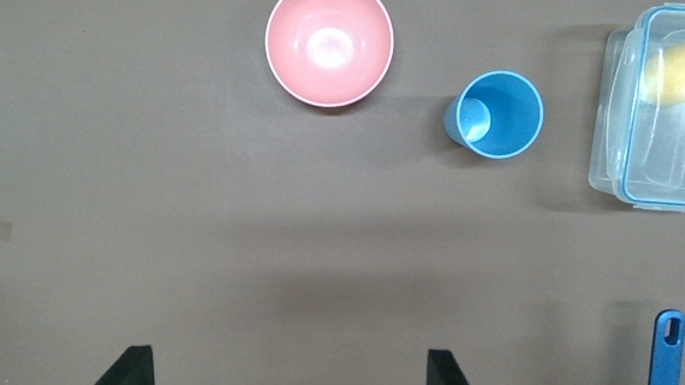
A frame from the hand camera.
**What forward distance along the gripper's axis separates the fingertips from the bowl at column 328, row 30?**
It's 0.389 m.

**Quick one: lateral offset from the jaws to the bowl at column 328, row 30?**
Just about 0.018 m right.

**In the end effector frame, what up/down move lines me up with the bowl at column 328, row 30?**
That's 0.197 m up, gripper frame.

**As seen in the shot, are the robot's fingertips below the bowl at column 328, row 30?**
Yes.

